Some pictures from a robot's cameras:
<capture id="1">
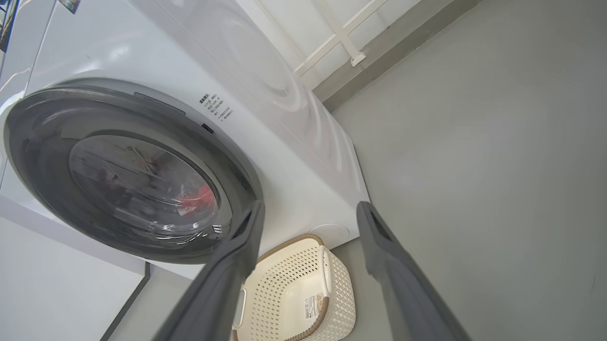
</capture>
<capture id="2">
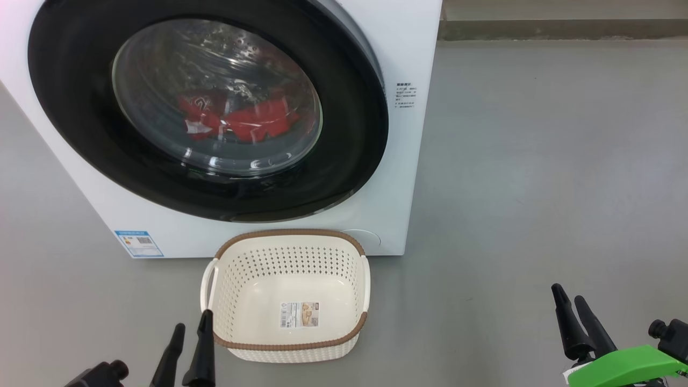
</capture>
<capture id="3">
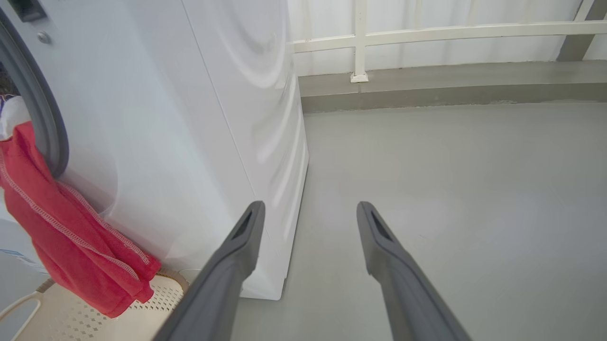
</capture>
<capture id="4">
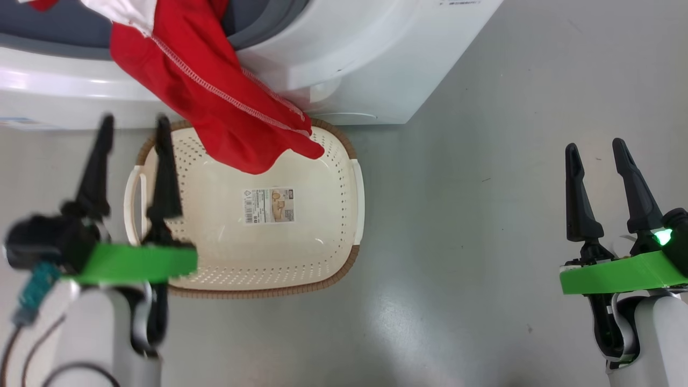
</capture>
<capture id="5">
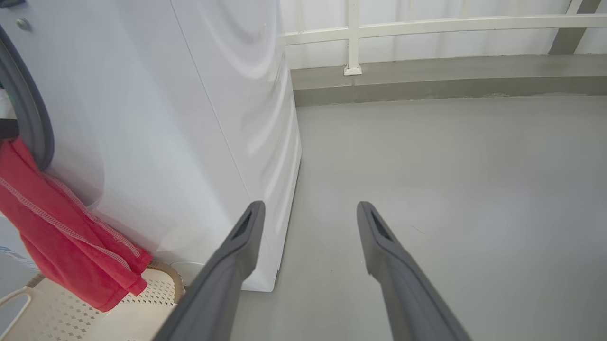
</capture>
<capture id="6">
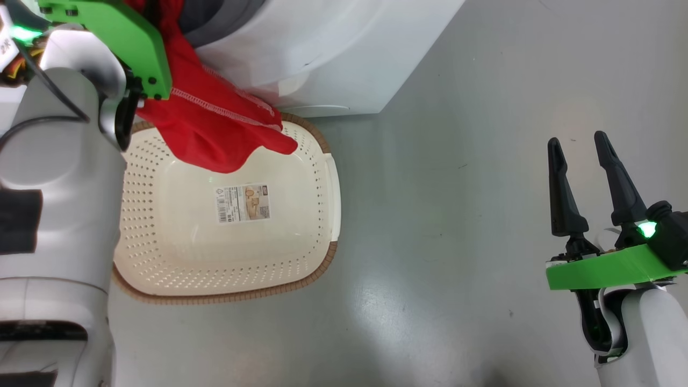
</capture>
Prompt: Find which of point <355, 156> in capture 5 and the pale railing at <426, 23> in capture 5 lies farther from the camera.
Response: The pale railing at <426, 23> in capture 5

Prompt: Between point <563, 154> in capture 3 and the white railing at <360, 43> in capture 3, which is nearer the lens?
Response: Point <563, 154> in capture 3

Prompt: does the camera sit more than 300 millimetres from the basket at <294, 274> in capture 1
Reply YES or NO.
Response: YES

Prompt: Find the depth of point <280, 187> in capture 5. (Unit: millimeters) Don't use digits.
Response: Four hundred ninety-three millimetres

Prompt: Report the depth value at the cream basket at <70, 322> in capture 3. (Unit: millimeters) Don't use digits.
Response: Four hundred three millimetres

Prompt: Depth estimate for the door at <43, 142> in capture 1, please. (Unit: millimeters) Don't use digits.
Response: Three hundred sixty-three millimetres

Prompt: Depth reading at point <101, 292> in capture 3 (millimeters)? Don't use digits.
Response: Three hundred nine millimetres

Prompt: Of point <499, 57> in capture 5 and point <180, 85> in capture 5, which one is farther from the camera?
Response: Point <499, 57> in capture 5

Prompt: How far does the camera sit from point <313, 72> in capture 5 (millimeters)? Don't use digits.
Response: One thousand one hundred eight millimetres

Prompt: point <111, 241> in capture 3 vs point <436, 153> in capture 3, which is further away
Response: Point <436, 153> in capture 3

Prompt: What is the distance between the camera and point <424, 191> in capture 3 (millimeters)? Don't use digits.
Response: Six hundred twelve millimetres

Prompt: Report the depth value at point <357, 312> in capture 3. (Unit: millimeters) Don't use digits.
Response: Four hundred twenty-three millimetres

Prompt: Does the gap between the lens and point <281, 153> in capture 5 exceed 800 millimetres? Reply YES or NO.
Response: NO

